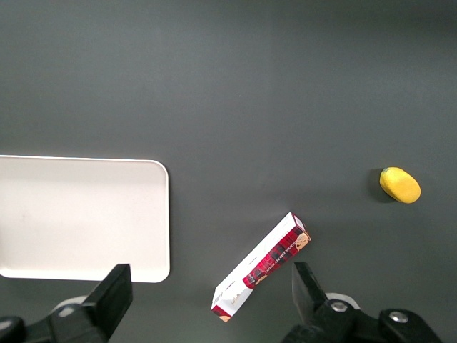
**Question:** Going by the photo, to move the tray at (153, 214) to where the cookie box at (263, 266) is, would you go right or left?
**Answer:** Right

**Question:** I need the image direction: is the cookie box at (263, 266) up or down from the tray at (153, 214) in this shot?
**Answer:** Down

